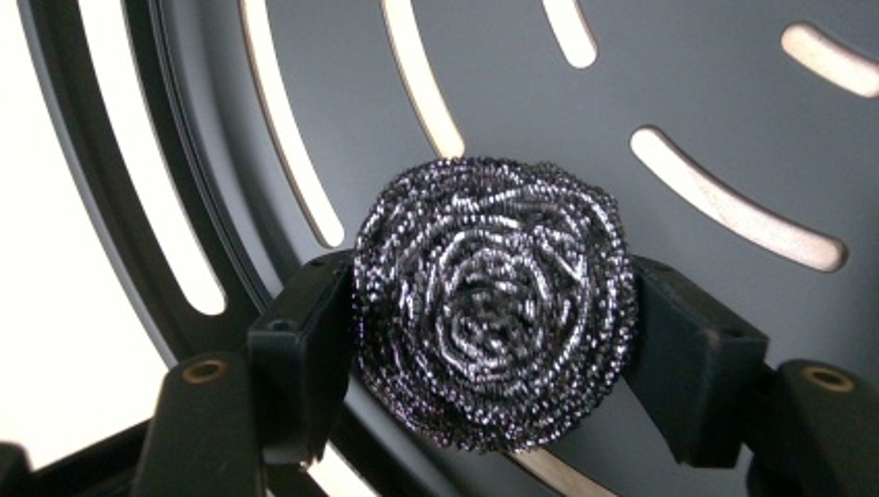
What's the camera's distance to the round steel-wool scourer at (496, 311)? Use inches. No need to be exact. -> About 3 inches
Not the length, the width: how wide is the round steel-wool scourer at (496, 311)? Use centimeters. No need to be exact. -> About 4 centimeters
